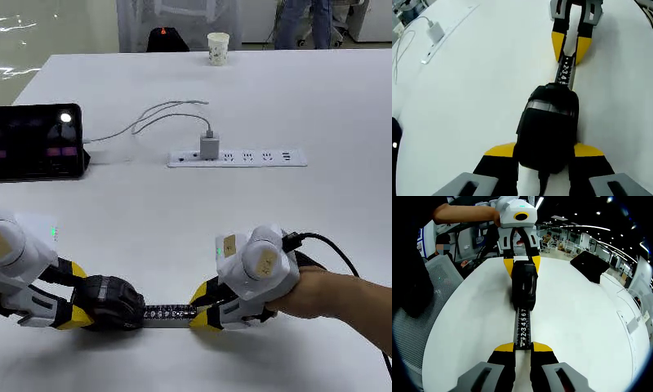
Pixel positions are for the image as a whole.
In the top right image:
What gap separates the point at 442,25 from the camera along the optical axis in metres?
0.399

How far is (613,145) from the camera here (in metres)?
0.153

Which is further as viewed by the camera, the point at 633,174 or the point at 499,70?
the point at 499,70

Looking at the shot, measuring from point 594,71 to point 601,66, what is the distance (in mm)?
19

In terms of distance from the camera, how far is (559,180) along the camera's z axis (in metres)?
0.149

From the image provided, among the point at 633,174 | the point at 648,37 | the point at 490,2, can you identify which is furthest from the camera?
the point at 490,2

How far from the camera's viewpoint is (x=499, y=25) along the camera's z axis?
0.309 metres

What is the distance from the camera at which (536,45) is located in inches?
9.95

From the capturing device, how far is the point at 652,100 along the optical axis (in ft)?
0.516

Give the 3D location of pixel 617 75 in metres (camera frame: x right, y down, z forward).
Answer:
(0.165, -0.037, 0.192)

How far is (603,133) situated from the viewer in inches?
6.42

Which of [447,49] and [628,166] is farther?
[447,49]

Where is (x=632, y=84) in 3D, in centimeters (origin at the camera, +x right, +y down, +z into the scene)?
(18.9, -1.8, 17.8)

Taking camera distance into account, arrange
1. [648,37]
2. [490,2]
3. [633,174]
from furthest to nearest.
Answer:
[490,2] > [648,37] > [633,174]

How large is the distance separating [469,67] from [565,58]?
18.9cm

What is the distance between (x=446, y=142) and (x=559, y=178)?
187 millimetres

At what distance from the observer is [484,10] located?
0.375m

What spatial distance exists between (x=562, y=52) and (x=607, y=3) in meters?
0.308

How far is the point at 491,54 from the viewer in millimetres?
264

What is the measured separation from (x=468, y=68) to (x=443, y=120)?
0.376 ft

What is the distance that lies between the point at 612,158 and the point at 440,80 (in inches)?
13.90

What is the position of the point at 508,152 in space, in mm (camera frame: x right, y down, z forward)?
(-12, 41, 98)

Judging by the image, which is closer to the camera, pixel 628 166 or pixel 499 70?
pixel 628 166
